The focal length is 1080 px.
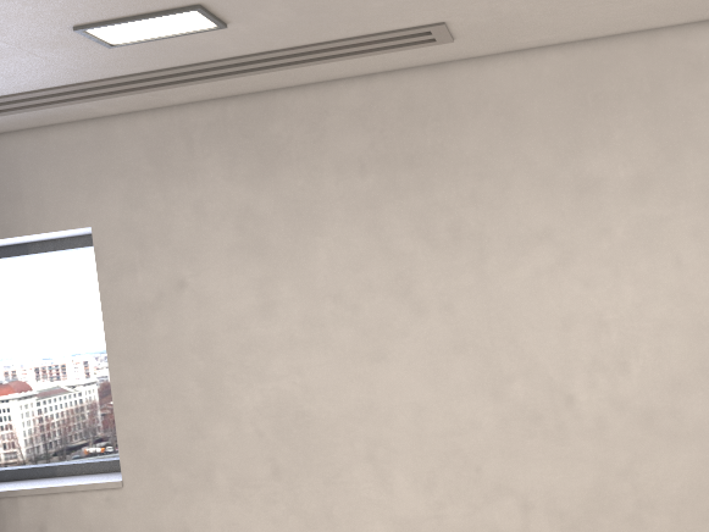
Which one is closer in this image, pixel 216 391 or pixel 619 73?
pixel 619 73

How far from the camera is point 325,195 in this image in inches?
227

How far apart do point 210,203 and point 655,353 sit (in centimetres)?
247

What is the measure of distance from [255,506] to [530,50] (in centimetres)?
280

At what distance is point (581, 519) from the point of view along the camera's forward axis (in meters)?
5.46

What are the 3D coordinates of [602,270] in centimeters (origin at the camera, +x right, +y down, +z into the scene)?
(125, 2, 546)

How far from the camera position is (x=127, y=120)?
6.00m

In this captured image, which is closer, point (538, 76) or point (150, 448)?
point (538, 76)

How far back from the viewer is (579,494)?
17.9 ft

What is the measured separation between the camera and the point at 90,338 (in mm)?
6484

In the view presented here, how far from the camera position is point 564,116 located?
5.51m

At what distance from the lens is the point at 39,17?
161 inches

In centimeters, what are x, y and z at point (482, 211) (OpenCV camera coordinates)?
(66, -28, 559)

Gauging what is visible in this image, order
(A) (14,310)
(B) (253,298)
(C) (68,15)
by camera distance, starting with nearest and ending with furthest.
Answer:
(C) (68,15)
(B) (253,298)
(A) (14,310)

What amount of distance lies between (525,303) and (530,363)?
0.31 meters

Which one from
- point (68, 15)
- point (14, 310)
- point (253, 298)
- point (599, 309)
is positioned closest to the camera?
point (68, 15)

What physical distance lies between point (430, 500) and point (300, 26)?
8.29ft

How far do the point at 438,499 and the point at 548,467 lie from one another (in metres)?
0.60

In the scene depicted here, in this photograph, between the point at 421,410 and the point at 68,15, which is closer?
the point at 68,15

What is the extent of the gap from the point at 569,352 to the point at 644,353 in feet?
1.22

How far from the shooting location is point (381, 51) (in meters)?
5.20

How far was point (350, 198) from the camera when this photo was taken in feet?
18.8

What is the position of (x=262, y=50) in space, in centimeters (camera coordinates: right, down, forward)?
(-41, -97, 497)
